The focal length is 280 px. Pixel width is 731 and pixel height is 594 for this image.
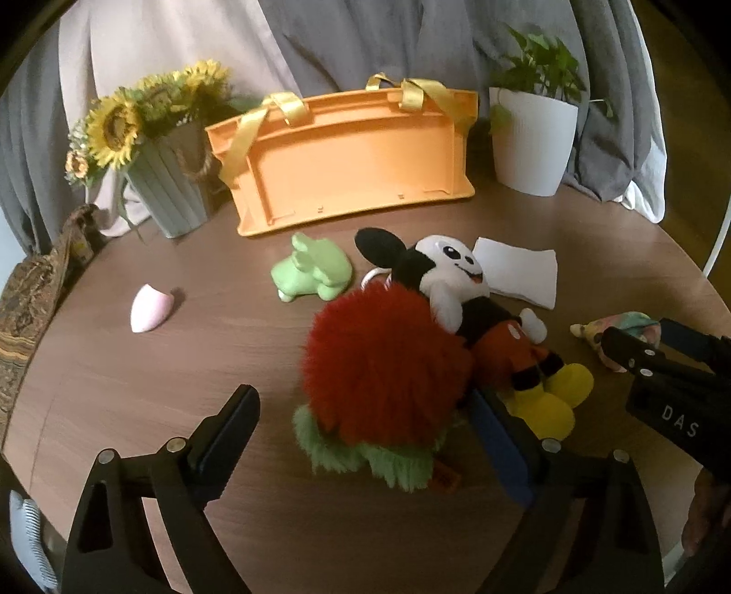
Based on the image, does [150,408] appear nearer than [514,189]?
Yes

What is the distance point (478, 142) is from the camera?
16.57 inches

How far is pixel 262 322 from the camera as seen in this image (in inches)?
8.15

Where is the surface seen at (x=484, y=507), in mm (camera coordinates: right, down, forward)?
(60, 97, 103)

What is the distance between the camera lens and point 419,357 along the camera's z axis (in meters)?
0.098

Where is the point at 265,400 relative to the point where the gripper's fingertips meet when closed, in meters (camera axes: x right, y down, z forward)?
(-0.060, 0.021, 0.030)

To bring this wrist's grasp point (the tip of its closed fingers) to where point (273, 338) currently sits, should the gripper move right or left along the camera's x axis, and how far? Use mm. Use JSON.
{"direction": "left", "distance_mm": 63}

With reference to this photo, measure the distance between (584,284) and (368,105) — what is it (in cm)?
26.2

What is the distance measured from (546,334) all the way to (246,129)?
0.971 feet

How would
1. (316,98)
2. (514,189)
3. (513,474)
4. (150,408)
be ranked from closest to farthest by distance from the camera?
(513,474) < (150,408) < (316,98) < (514,189)

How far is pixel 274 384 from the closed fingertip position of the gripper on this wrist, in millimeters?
68

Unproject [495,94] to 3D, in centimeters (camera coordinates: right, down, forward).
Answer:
(18.0, -28.9, 26.1)

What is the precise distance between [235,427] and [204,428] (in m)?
0.012

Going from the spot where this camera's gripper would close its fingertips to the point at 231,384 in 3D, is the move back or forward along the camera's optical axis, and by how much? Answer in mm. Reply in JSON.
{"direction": "forward", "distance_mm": 39}

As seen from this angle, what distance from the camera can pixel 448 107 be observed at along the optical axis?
21.4cm

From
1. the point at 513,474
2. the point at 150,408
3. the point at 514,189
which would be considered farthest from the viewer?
the point at 514,189

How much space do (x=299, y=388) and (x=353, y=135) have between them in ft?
0.777

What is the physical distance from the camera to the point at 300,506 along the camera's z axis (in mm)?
114

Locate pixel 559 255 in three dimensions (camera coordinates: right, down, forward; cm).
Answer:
(19.9, -5.5, 22.8)

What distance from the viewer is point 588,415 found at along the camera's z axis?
121mm

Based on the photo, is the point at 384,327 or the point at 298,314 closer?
the point at 384,327

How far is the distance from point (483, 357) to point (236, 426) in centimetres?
11.1

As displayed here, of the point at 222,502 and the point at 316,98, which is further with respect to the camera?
the point at 316,98

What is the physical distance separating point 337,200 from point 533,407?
273mm

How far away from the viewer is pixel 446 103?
8.31 inches

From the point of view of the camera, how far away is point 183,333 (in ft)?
0.687

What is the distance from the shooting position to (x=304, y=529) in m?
0.105
